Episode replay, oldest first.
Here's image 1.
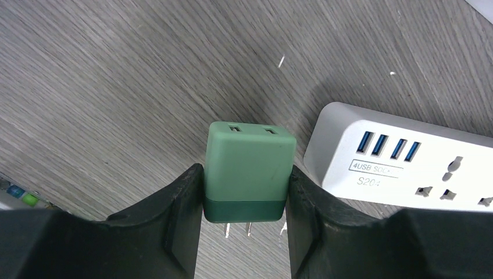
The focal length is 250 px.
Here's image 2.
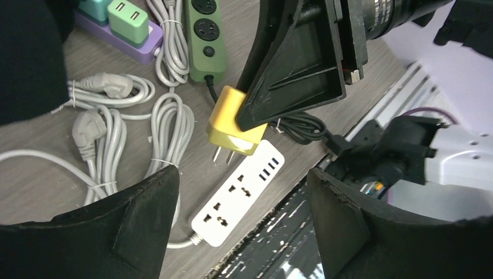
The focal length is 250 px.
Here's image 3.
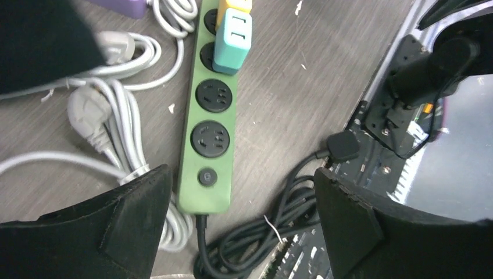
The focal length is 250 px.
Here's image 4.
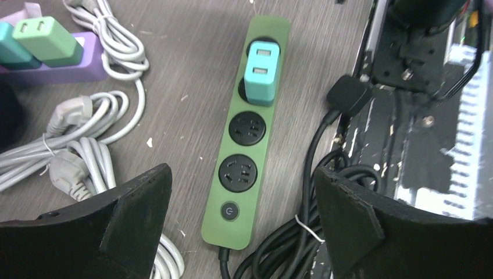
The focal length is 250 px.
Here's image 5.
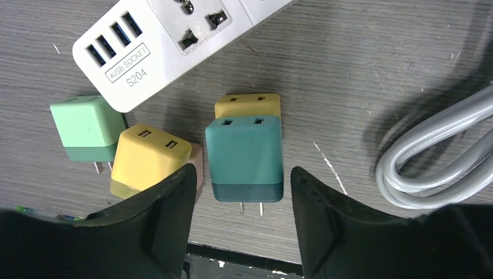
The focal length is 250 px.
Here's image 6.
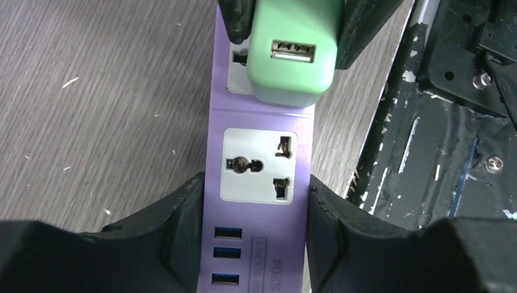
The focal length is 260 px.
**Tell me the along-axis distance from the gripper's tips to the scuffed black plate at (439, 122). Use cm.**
roughly 4.1cm

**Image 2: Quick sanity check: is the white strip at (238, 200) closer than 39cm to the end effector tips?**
yes

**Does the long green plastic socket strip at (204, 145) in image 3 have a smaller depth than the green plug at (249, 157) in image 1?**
no

